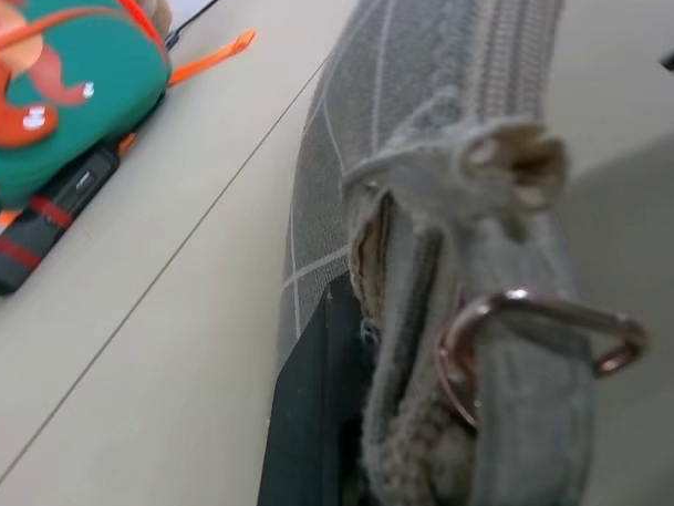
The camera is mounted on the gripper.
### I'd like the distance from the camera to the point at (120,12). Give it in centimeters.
Roughly 39.1 centimeters.

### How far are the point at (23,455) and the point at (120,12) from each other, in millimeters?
Close to 363 millimeters.

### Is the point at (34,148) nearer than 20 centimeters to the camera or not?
No

